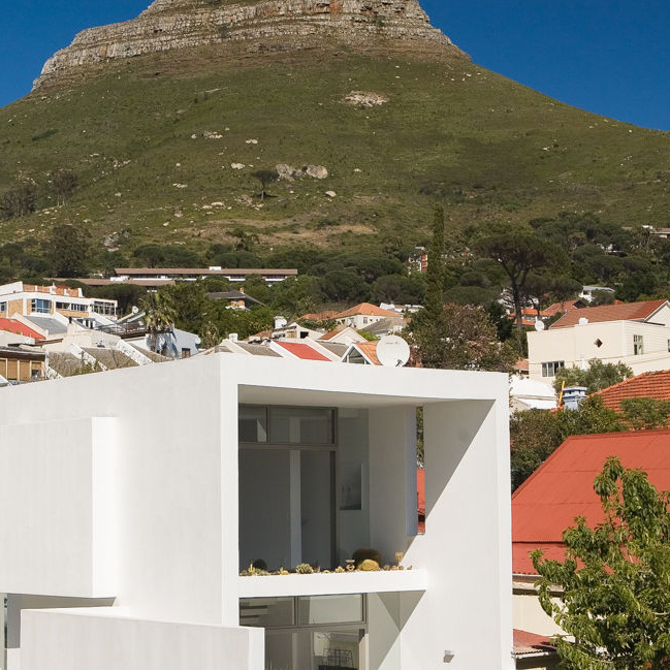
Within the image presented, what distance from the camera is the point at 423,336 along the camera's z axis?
62.6 meters

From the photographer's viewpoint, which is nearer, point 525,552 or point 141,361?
point 525,552

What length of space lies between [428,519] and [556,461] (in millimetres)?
8145

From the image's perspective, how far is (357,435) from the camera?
21.2 meters

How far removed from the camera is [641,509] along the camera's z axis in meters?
17.7

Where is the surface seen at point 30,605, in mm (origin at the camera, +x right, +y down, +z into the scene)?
(-4566, 4060, 19793)

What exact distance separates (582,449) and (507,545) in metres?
8.67

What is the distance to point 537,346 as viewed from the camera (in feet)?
265

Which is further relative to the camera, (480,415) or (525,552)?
(525,552)

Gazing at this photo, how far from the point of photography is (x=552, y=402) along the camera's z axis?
207 feet

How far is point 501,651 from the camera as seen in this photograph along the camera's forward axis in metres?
19.4

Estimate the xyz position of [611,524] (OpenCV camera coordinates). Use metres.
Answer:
(3.60, 2.48, 17.60)

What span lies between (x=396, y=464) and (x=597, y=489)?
12.8 feet

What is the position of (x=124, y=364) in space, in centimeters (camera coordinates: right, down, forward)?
(-1090, 155, 6874)

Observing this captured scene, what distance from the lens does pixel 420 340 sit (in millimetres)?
62405

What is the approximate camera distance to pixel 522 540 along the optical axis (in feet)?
85.8

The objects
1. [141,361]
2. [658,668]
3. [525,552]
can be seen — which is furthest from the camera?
[141,361]

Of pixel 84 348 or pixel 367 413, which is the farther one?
pixel 84 348

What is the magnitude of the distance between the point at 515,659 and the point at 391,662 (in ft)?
6.23

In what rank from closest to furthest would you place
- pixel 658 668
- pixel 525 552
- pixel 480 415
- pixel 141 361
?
pixel 658 668 → pixel 480 415 → pixel 525 552 → pixel 141 361

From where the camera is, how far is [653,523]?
17533mm

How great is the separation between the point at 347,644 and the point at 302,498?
230 centimetres

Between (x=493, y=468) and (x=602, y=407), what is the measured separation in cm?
2180
